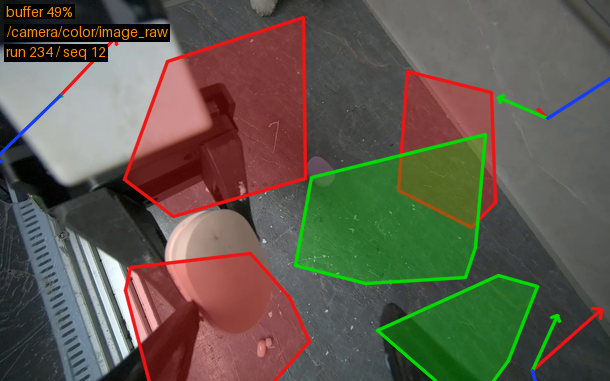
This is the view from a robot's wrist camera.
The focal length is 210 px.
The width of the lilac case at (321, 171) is 6.1 centimetres.
